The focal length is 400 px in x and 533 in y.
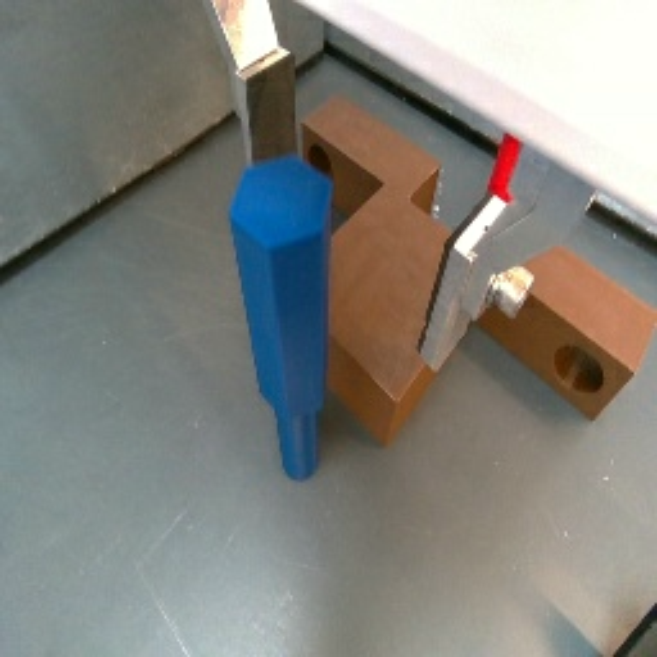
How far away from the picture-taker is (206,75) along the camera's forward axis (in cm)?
25.6

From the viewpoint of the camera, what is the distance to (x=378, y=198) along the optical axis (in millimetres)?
192

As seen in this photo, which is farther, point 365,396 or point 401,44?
point 365,396

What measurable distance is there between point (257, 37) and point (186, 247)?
0.105 meters

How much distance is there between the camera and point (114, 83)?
0.743ft

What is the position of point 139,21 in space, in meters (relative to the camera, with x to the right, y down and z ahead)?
(-0.106, -0.136, 0.233)

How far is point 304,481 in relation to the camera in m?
0.160

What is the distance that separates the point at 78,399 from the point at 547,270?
8.23 inches

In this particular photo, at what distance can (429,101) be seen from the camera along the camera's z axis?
0.899ft

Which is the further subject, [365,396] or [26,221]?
[26,221]

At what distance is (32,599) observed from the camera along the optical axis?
140 millimetres

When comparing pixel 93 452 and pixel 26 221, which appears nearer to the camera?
pixel 93 452

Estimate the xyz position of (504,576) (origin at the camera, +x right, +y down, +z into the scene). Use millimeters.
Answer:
(66, 66, 144)

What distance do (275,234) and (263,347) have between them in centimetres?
3.2

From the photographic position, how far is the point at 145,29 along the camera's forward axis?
0.770 feet

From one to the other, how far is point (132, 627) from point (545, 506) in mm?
155

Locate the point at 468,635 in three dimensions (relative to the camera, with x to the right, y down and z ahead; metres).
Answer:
(0.050, 0.078, 0.136)

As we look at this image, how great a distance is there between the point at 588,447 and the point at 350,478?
101 mm

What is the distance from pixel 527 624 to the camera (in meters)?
0.137

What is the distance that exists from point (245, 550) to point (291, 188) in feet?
0.348

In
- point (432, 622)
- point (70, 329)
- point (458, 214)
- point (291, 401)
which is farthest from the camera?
point (458, 214)

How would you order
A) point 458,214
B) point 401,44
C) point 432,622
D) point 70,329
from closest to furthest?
point 401,44 → point 432,622 → point 70,329 → point 458,214

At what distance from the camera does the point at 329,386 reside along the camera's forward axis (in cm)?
17.9
